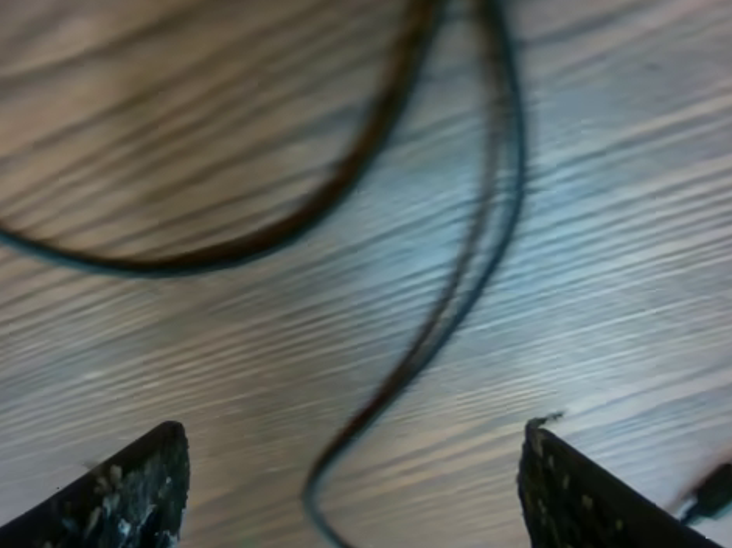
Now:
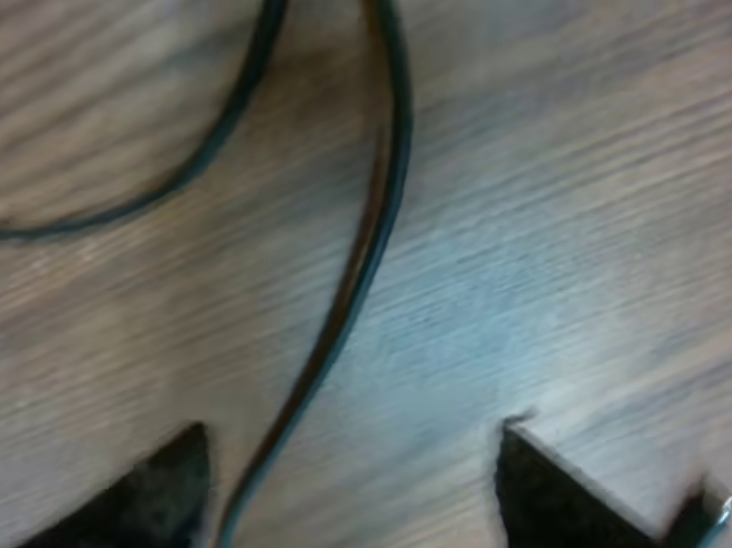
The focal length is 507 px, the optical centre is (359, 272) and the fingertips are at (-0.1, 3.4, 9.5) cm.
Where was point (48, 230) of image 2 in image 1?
[178, 263]
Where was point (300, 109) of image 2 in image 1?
[420, 166]
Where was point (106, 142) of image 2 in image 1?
[234, 195]
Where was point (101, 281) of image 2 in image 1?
[223, 301]
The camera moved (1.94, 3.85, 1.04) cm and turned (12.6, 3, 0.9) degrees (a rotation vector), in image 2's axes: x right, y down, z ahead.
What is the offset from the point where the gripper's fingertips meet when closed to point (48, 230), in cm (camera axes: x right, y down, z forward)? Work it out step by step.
Match in image 1: (178, 263)
Lens distortion: small
Without the rotation = (178, 263) rotated by (-12.6, -3, -0.9) degrees = (144, 380)
Parallax in y = 380 - 230 = 150 px
Pixels from centre = 380 - 272 = 108 px
Depth = (focal length * move down - pixels from centre * move ahead) / parallax = (507 * 3.85 - 108 * 1.04) / 150 = (1951.95 - 112.32) / 150 = 1839.63 / 150 = 12.3 cm
Right of the camera = (x - centre x) * depth / focal length = (48 - 359) * 12.3 / 507 = -7.5 cm
Down from the camera = (y - centre y) * depth / focal length = (230 - 272) * 12.3 / 507 = -1.0 cm
Offset = (right, down, depth) - fingertips = (-7.5, -1.0, 12.3) - (-0.1, 3.4, 9.5) = (-7.4, -4.4, 2.8) cm
Between the fingers? no
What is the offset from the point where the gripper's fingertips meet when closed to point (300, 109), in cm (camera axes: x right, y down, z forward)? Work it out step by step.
Match in image 1: (420, 166)
Lens distortion: small
Without the rotation = (420, 166) rotated by (-12.6, -3, -0.9) degrees = (391, 279)
Parallax in y = 279 - 109 = 170 px
Pixels from centre = 279 - 272 = 7 px
Depth = (focal length * move down - pixels from centre * move ahead) / parallax = (507 * 3.85 - 7 * 1.04) / 170 = (1951.95 - 7.28) / 170 = 1944.67 / 170 = 11.4 cm
Right of the camera = (x - centre x) * depth / focal length = (300 - 359) * 11.4 / 507 = -1.3 cm
Down from the camera = (y - centre y) * depth / focal length = (109 - 272) * 11.4 / 507 = -3.7 cm
Offset = (right, down, depth) - fingertips = (-1.3, -3.7, 11.4) - (-0.1, 3.4, 9.5) = (-1.2, -7.1, 1.9) cm
Between the fingers? no
